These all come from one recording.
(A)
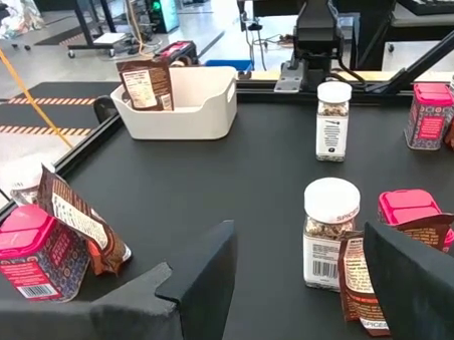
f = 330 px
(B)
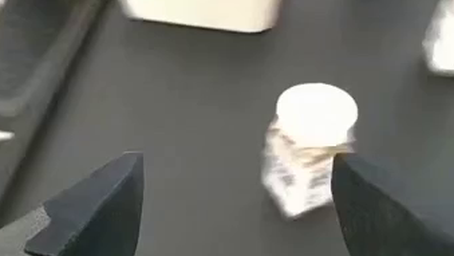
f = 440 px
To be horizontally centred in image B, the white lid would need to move left.
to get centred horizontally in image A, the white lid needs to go left.
